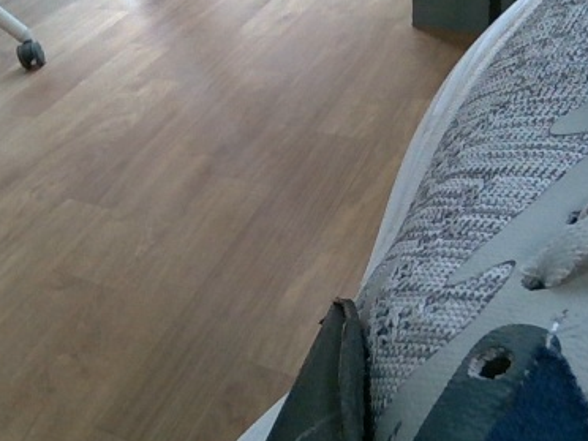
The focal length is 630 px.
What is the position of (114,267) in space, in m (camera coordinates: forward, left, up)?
(0.872, 0.246, -0.064)

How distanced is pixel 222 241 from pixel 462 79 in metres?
0.743

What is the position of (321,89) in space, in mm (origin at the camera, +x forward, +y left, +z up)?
(1134, -50, 238)

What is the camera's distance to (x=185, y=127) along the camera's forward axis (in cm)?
112.5

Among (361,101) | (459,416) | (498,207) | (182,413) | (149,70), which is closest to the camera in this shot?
(459,416)

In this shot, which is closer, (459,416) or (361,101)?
(459,416)

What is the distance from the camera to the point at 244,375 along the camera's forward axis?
0.713 meters

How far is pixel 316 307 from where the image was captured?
75.8 cm

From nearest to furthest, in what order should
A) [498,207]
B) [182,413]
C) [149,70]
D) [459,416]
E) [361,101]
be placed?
1. [459,416]
2. [498,207]
3. [182,413]
4. [361,101]
5. [149,70]

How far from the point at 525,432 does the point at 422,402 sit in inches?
0.49

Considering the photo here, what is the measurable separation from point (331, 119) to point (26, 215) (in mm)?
517

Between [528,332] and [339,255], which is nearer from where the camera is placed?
[528,332]

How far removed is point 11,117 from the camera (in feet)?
4.254

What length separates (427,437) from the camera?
0.068m

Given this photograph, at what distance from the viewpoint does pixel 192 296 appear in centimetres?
80.6

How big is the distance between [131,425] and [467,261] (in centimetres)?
67.8

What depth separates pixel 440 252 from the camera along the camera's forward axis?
90 millimetres

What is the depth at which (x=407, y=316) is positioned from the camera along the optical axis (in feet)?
0.275

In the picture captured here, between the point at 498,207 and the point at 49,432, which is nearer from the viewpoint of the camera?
the point at 498,207

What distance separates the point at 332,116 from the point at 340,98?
0.058 m

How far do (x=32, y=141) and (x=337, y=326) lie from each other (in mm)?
1231

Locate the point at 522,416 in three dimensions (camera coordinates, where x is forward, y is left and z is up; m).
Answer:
(0.065, -0.023, -0.020)

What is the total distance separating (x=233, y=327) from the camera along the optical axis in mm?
761
